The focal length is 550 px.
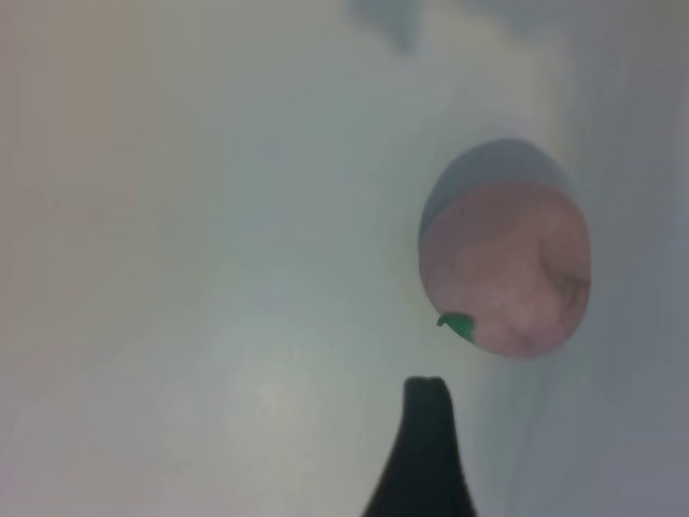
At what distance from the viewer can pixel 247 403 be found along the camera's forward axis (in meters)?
0.258

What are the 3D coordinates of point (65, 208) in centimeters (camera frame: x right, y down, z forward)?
(-12.2, -1.7, 24.1)

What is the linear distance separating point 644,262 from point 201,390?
0.689 ft

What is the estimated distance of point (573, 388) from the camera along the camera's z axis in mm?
261

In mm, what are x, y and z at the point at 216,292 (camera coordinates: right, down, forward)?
(-59, 21, 248)

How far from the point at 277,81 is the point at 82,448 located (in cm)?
19.0

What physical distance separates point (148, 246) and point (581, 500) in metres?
0.238

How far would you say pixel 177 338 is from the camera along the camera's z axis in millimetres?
251

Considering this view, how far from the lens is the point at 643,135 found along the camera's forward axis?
0.243 meters

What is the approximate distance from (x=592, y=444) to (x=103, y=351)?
23.2 centimetres

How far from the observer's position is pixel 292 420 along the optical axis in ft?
0.854

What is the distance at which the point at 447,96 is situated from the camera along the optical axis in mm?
239

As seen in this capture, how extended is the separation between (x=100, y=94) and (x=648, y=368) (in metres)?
0.274

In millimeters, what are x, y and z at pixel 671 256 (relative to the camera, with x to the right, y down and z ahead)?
(146, 5, 252)

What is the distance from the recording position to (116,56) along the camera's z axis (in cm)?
23.2

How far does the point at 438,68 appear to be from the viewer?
0.237 meters

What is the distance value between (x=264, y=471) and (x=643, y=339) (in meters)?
0.188

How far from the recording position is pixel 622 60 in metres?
0.238
